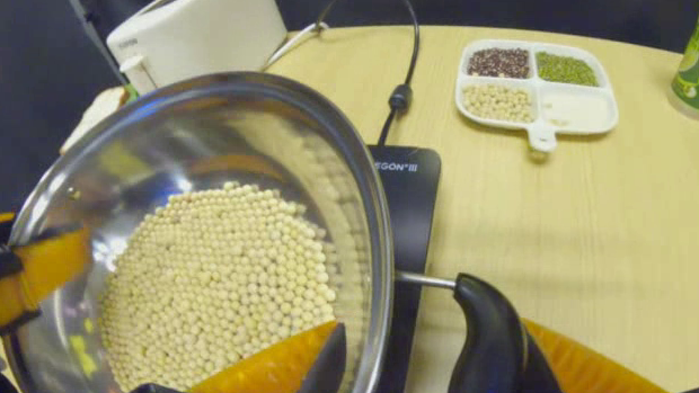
Could you tell me how far apart pixel <434, 173> and pixel <158, 340> really are (cm)?
22.3cm
From the camera's point of view, is pixel <633, 159> more than 60cm away? (yes/no)
no
Report the depth difference of pixel <215, 205> with respect to pixel <434, 173>. Give it in cm.
4.2cm
Determine whether pixel <494, 87> is positioned at a distance of less than 10cm from the camera. (yes/no)
no
Which sits further from the lens, pixel <206, 170> or pixel <158, 340>?
pixel <206, 170>
